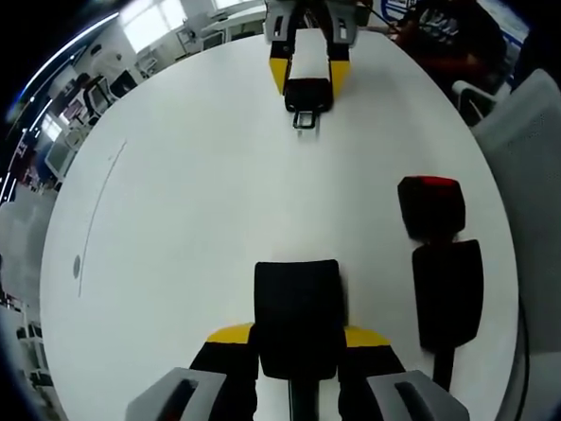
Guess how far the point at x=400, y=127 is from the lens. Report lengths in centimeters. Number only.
17.5

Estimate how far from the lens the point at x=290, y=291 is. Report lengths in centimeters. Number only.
10.1

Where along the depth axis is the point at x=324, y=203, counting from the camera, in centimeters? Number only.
15.4

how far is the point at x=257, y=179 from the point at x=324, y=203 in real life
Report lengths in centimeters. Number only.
6.3

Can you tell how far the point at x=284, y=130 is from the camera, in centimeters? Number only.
19.8

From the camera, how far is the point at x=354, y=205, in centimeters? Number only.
14.9

